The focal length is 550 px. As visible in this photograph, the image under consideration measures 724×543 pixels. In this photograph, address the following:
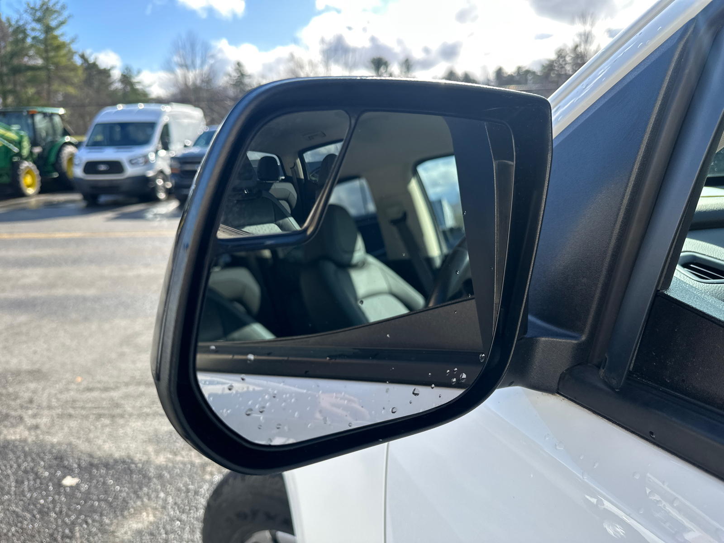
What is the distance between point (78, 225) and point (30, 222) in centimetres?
131

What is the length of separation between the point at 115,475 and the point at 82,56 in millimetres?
57090

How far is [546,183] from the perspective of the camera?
0.99 meters

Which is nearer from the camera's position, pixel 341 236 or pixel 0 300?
pixel 341 236

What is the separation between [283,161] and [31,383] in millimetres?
3921

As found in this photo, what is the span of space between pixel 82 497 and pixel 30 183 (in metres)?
15.9

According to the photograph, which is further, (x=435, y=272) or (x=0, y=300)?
(x=0, y=300)

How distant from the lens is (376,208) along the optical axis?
3.00m

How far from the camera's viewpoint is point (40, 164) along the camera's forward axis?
1711cm

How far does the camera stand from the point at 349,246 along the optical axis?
261 cm

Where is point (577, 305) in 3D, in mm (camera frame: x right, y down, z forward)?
(388, 62, 991)

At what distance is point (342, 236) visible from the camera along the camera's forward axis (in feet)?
8.36

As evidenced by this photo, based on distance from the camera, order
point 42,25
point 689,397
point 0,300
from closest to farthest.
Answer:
point 689,397 < point 0,300 < point 42,25

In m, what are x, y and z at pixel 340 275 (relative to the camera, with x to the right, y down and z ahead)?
(-0.10, 0.02, 2.55)

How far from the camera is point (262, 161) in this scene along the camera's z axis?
3.31 feet

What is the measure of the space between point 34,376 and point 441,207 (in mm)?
3350

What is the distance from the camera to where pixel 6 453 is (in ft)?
10.3

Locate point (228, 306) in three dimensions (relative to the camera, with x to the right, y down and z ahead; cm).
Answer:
(-57, 15, 237)

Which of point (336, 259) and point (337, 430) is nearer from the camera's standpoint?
point (337, 430)

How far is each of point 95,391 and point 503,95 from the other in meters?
3.88

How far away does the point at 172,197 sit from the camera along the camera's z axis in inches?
639

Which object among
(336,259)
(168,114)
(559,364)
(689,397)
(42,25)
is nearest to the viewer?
(689,397)

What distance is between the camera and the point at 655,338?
879mm
